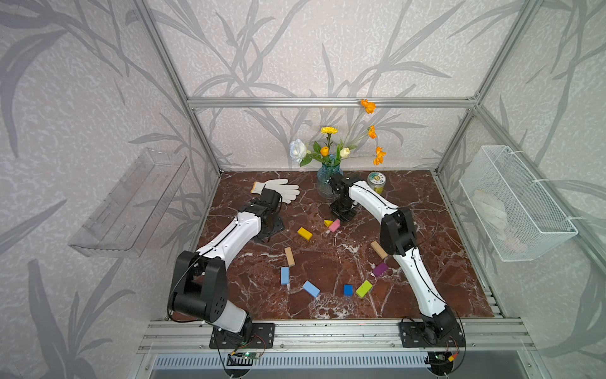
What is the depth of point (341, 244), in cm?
96.1
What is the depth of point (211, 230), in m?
1.01
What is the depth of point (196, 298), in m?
0.45
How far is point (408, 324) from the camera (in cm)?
76.7
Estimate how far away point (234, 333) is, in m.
0.62
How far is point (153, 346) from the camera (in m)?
0.74
